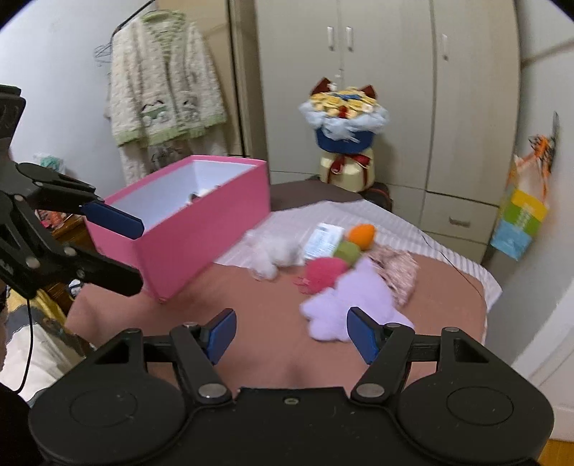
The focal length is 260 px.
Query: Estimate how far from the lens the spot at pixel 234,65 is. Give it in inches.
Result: 30.0
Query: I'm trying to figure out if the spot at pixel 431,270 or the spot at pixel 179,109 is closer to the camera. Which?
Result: spot at pixel 431,270
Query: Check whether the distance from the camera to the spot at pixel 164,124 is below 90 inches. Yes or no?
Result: yes
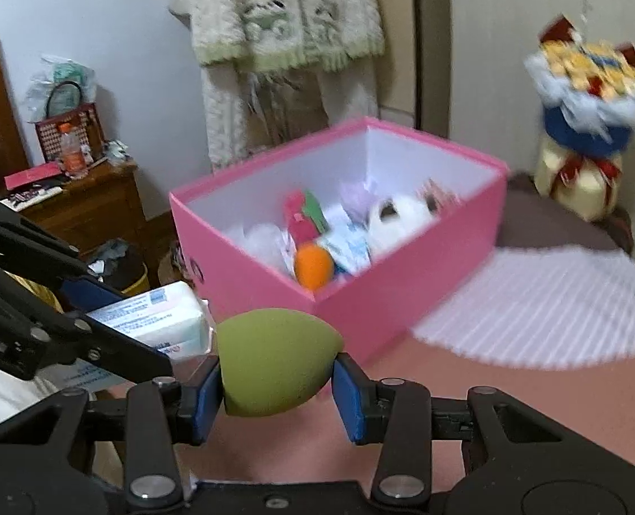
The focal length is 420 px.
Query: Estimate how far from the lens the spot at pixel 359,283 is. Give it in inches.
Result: 11.1
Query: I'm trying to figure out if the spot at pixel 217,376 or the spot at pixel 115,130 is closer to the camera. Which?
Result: spot at pixel 217,376
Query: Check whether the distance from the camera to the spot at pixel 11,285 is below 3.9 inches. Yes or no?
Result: no
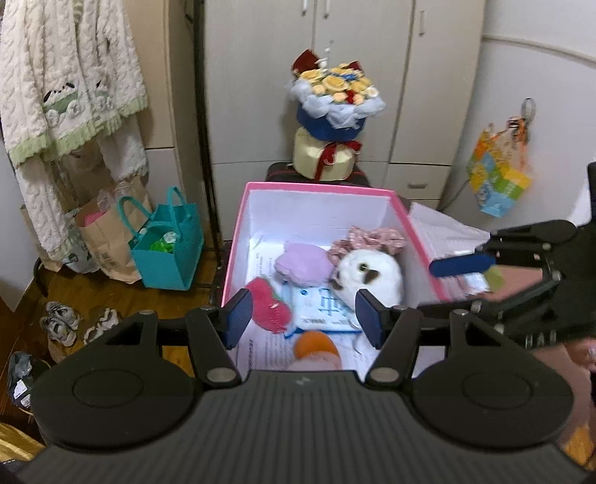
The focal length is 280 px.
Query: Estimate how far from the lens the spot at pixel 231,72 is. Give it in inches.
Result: 30.8
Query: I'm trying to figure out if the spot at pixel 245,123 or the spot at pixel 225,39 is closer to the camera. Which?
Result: spot at pixel 225,39
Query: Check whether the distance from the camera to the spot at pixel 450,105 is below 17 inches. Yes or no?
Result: no
